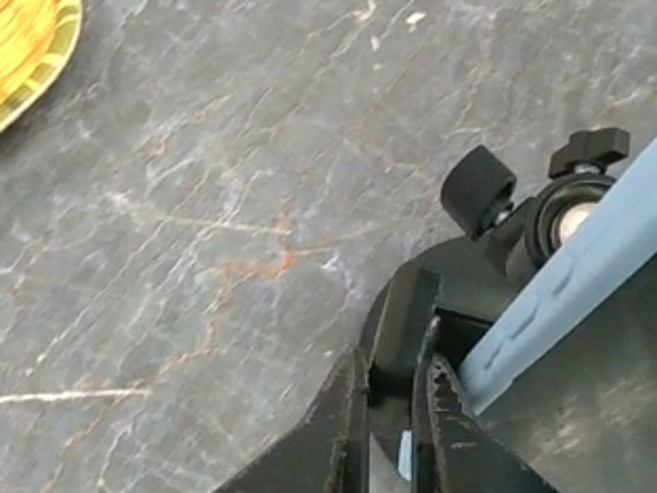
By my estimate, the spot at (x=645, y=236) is 3 inches from the camera.
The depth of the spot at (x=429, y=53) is 15 inches.
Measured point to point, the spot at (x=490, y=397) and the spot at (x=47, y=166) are 12 inches apart.
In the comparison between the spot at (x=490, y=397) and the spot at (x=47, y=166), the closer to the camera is the spot at (x=490, y=397).
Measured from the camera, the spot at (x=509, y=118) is 15 inches away.
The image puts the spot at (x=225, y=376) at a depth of 14 inches.
